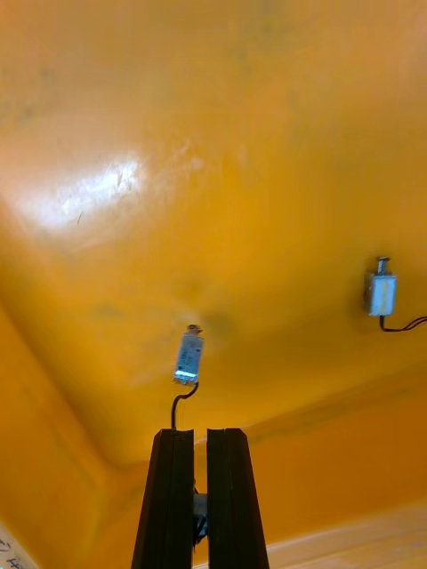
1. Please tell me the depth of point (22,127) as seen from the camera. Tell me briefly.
Maybe 16.0 centimetres.
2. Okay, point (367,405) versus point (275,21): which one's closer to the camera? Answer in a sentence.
Point (275,21) is in front.
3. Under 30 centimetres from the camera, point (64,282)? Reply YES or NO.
YES.
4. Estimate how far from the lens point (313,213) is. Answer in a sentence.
The depth is 16.8 centimetres.
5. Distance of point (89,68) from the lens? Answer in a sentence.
I'd say 15.2 centimetres.
